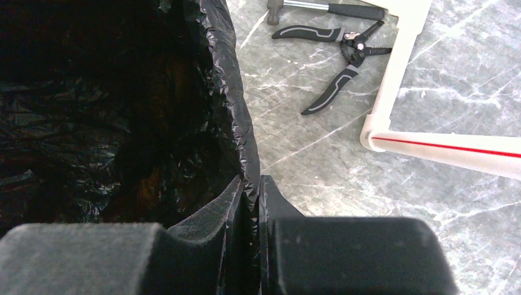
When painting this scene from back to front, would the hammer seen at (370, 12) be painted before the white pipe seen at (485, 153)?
Yes.
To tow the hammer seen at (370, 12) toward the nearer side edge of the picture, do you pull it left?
No.
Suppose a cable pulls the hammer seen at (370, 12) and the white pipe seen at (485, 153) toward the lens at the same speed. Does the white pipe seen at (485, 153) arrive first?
Yes.
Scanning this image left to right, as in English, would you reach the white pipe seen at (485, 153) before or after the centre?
After.
